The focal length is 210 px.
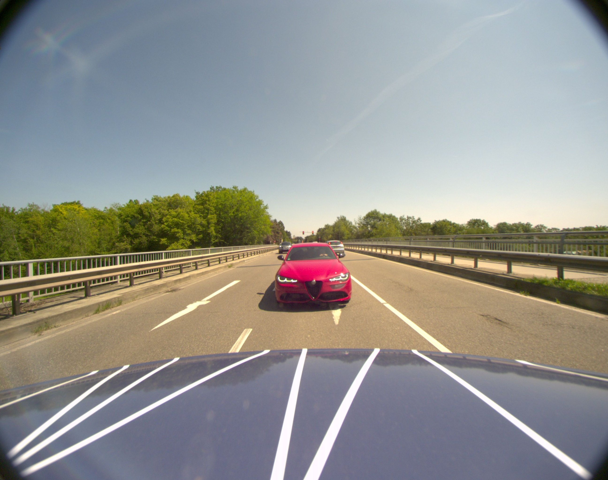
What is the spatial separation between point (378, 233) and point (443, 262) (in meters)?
37.5

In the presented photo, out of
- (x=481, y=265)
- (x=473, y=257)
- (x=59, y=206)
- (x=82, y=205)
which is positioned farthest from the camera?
(x=82, y=205)

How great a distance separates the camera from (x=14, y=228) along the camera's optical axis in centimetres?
3718

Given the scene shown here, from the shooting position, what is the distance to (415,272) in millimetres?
9732

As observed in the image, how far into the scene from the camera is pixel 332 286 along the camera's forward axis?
4828 mm

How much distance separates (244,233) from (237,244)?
2943mm

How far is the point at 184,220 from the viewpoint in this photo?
3526 cm

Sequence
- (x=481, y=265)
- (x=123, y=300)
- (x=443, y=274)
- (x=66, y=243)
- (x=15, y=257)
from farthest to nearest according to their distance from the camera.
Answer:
(x=15, y=257)
(x=66, y=243)
(x=481, y=265)
(x=443, y=274)
(x=123, y=300)

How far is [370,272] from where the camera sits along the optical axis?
10138mm

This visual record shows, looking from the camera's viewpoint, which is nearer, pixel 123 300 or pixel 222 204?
pixel 123 300

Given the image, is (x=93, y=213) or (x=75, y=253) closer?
(x=75, y=253)

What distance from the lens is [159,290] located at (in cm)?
712

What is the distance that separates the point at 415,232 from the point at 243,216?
42.9m

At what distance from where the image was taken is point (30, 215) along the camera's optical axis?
1944 inches

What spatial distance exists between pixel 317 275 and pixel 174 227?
36.7 metres

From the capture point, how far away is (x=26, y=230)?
4432cm

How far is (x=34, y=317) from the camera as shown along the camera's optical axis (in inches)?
177

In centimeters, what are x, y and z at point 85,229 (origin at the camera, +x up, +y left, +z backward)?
(208, 3569, -3467)

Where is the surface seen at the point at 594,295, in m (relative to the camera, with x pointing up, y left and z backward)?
(-1.14, -6.17, -4.55)

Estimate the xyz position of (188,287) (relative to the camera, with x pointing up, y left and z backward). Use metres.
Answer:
(-1.77, 4.59, -8.41)

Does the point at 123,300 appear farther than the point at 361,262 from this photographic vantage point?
No

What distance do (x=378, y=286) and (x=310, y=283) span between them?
3555 millimetres

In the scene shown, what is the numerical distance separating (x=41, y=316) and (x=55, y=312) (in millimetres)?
220
